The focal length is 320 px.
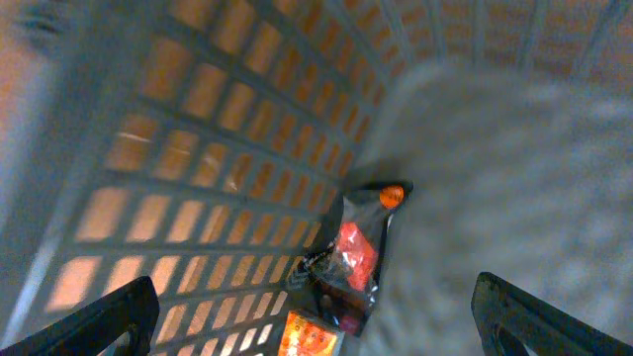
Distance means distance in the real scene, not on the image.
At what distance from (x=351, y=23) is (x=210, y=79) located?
0.11 metres

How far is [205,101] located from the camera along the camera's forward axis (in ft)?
0.53

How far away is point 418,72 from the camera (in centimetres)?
28.2

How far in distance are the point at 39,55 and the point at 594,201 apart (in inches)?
12.70

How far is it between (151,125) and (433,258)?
0.23 m

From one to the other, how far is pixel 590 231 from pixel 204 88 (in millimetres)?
272

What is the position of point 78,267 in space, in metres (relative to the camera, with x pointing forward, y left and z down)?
(0.146, 0.110, 0.041)

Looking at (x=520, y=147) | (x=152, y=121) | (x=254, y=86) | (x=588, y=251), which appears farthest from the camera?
(x=520, y=147)

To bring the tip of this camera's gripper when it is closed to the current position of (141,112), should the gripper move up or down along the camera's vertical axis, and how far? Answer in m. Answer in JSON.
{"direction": "up", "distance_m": 0.063}

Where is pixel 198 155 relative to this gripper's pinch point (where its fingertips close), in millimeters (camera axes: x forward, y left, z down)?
(76, 62, -46)

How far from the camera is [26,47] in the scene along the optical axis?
109 mm

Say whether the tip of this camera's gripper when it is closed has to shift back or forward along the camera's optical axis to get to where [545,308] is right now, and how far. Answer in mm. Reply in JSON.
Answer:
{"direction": "back", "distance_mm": 25}

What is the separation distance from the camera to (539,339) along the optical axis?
0.07 m

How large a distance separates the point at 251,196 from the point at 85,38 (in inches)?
4.94

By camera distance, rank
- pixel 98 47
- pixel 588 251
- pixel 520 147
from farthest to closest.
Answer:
pixel 520 147 → pixel 588 251 → pixel 98 47

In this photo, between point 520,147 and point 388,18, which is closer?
point 388,18

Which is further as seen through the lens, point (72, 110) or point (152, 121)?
point (152, 121)

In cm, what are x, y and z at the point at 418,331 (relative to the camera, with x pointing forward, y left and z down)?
(26.7, -8.5, 12.8)

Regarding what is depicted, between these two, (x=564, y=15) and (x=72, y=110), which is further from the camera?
(x=564, y=15)

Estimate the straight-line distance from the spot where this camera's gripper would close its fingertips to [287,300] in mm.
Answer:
225

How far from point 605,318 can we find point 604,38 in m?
0.18

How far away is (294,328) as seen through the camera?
290 mm

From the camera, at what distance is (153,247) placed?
17.3 cm

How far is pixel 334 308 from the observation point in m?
0.29

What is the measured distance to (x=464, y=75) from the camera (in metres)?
0.27

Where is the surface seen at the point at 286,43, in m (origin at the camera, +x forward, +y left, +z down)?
(0.185, 0.018, -0.078)

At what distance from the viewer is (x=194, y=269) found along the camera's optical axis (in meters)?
0.20
